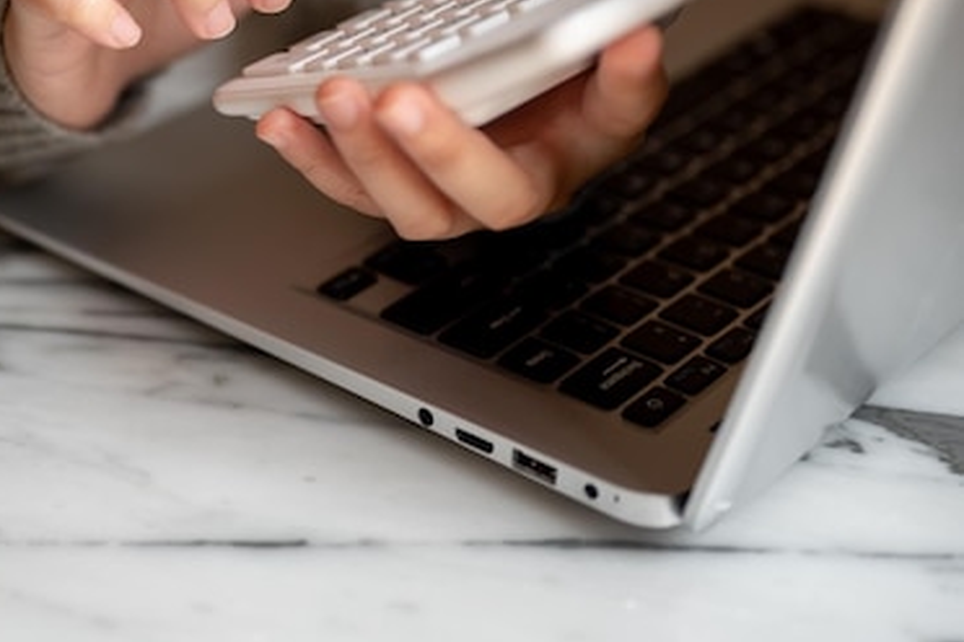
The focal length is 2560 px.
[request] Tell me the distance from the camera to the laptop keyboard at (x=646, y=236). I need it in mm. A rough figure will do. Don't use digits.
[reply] Seven hundred fifty-nine millimetres
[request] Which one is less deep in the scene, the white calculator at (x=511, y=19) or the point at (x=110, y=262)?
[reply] The white calculator at (x=511, y=19)
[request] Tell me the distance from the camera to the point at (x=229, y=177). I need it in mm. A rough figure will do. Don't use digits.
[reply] Eight hundred twenty-three millimetres
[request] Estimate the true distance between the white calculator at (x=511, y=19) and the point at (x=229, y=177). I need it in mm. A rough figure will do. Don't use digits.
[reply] One hundred eighty-eight millimetres
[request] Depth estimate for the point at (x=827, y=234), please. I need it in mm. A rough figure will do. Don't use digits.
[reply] Five hundred eighty-three millimetres
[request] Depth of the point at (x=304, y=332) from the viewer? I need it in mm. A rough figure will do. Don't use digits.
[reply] Seven hundred twenty-one millimetres
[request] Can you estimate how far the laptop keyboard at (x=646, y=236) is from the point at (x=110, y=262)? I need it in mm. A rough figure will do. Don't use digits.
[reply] One hundred sixty-one millimetres
